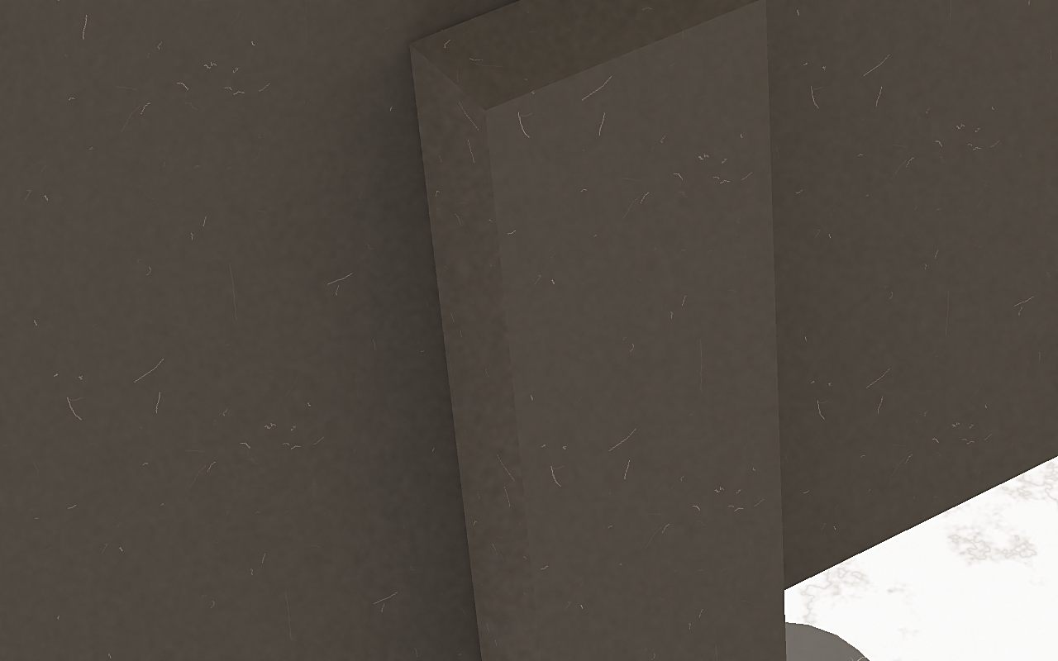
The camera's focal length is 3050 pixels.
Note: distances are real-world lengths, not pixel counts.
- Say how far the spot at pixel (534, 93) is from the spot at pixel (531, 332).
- 48 millimetres
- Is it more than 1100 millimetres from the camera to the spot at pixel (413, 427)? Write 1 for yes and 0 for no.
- 0
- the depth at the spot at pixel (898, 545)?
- 814 millimetres
